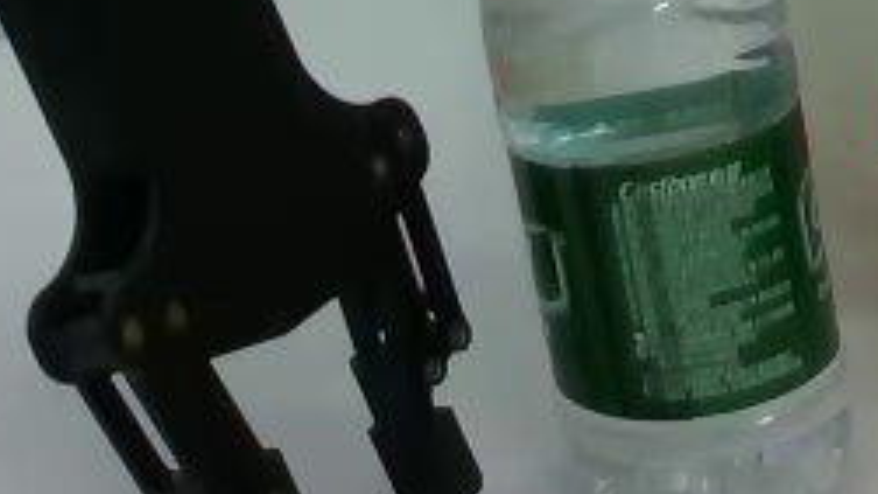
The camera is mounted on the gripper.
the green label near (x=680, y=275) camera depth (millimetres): 413
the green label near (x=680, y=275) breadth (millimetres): 57
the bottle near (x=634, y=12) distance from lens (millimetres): 405
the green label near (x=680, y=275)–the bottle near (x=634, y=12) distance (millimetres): 53
